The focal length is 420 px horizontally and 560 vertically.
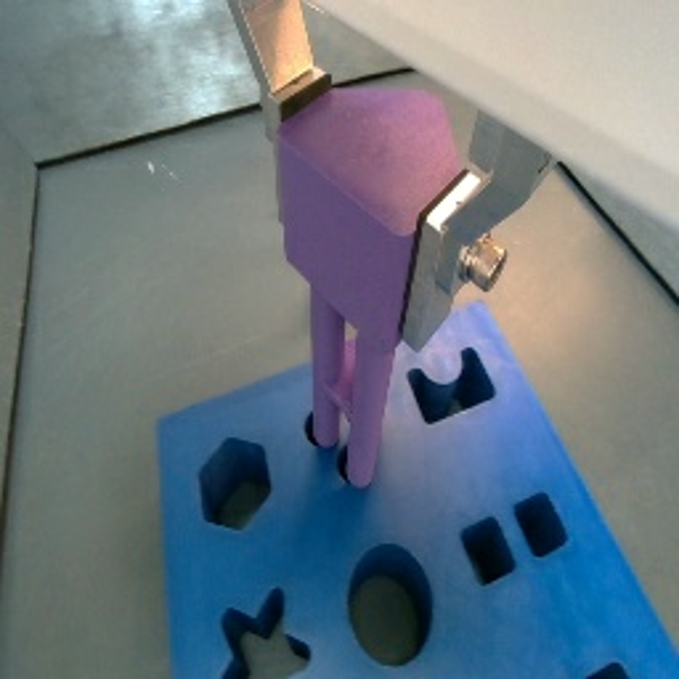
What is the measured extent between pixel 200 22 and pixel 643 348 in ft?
1.630

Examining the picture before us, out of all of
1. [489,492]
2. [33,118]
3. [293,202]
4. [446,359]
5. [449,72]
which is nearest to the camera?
[449,72]

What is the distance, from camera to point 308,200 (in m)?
0.147

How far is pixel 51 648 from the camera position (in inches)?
9.56

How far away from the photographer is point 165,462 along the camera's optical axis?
0.242m

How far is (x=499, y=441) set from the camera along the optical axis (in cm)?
24.5

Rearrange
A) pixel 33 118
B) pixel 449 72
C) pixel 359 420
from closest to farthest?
pixel 449 72
pixel 359 420
pixel 33 118

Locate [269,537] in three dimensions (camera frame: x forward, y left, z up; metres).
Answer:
(0.221, 0.033, -0.078)

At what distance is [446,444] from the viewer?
0.244m

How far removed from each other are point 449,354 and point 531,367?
0.321 ft

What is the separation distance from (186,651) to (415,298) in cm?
16.6

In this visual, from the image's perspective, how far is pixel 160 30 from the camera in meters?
0.448

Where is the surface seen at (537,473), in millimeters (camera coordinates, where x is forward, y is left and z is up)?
(235, -117, -56)

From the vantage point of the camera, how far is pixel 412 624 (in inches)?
9.53

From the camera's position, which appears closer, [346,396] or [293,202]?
[293,202]

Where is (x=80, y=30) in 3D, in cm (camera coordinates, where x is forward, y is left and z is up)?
(42.8, 26.1, 24.3)

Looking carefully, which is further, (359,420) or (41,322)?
(41,322)

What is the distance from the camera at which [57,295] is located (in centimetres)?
37.0

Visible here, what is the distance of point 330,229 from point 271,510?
13.2 centimetres

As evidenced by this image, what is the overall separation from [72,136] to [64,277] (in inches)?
6.12

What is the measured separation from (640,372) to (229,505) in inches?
12.67

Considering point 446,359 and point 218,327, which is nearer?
point 446,359

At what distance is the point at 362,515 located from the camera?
0.741ft
